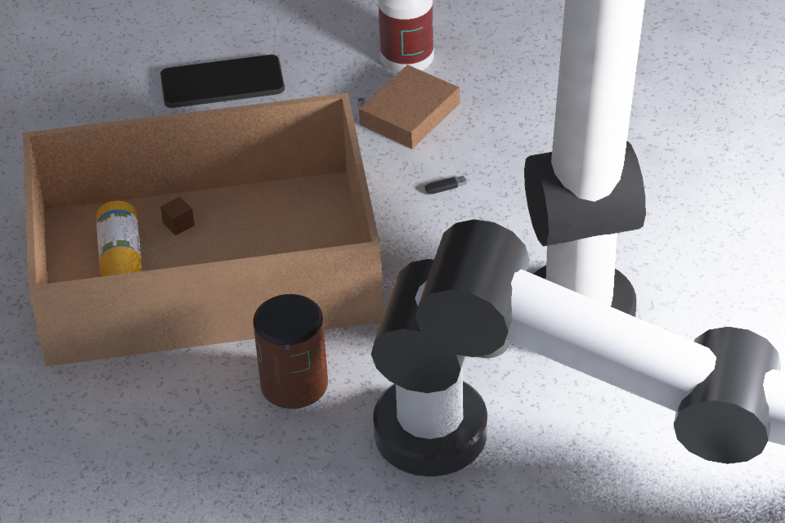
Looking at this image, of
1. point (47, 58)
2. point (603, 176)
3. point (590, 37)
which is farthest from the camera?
point (47, 58)

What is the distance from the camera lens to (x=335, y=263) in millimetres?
2234

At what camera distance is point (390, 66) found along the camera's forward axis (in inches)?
103.06

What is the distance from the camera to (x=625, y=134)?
206.8cm

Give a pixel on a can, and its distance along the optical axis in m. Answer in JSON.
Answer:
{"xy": [290, 350], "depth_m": 2.152}

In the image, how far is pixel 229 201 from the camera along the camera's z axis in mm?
2453

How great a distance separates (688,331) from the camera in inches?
89.98

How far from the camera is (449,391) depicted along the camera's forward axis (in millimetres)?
2100

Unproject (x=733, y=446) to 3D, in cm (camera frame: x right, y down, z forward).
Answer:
(33.2, 18.1, 200.3)

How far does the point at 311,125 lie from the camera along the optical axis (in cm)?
242.4

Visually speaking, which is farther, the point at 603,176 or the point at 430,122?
the point at 430,122

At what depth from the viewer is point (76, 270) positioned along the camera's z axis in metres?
2.378

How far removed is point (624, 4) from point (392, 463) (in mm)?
560

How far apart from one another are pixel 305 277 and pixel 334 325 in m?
0.087

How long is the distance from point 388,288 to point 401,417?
0.243 meters

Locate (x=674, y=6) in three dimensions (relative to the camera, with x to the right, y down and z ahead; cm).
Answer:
(37.0, -33.6, 269.6)

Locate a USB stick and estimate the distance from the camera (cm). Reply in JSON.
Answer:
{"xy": [445, 185], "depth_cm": 245.4}

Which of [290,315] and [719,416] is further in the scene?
[290,315]

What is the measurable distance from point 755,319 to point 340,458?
0.498 metres
